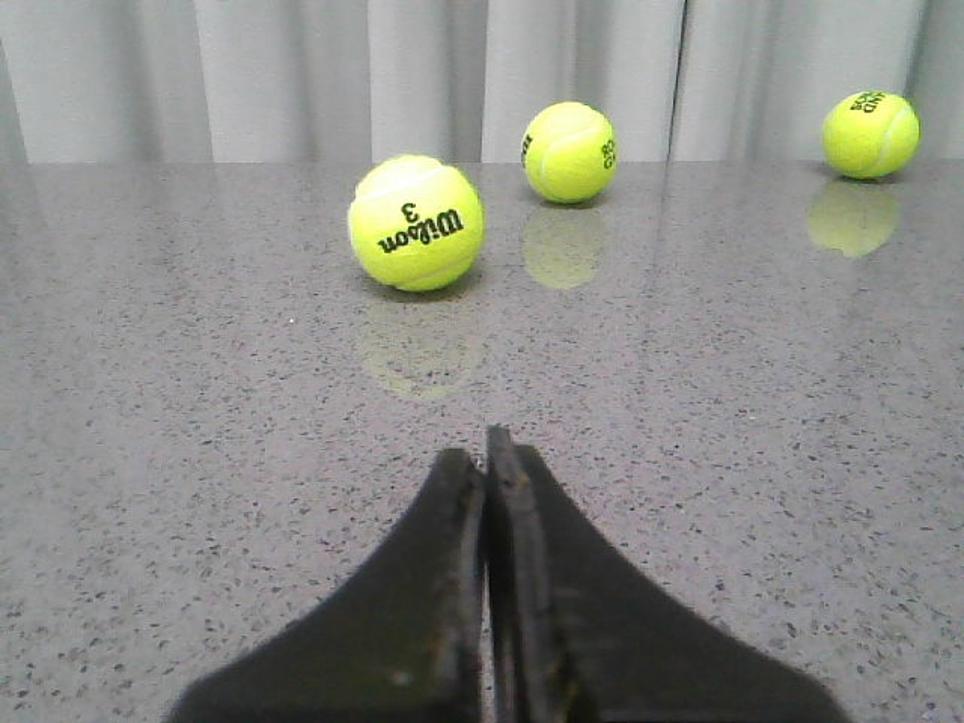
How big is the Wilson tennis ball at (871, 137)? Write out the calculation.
Physical size: about 6.4 cm
Opposite edges: (871, 91), (871, 176)
Size in the image = 176 - 91 = 85 px
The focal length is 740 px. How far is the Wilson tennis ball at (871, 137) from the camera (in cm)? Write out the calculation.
Distance from the camera = focal length * physical size / size in the image = 740 * 6.4 / 85 = 55.7 cm
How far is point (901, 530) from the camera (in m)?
0.223
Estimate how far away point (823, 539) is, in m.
0.219
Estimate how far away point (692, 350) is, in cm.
33.0
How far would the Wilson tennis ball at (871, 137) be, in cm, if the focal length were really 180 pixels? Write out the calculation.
Distance from the camera = focal length * physical size / size in the image = 180 * 6.4 / 85 = 13.6 cm
